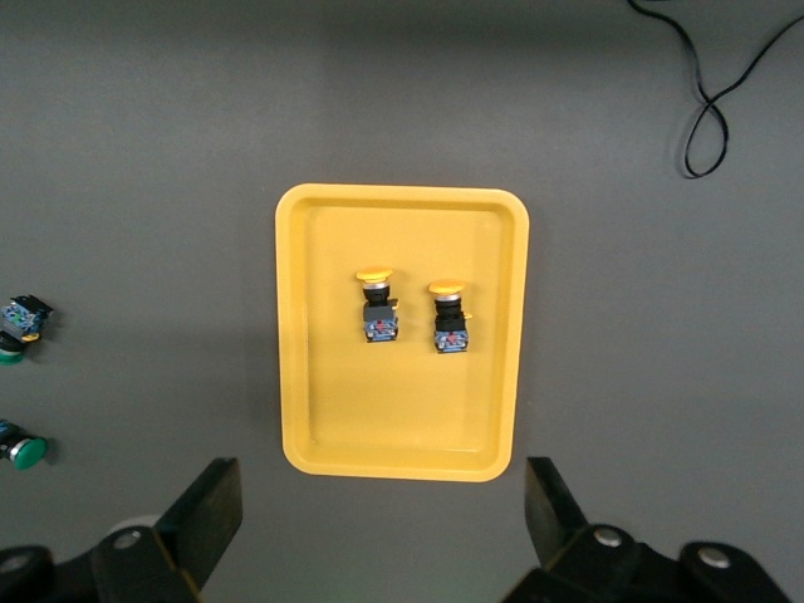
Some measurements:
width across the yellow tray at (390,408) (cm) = 26.3
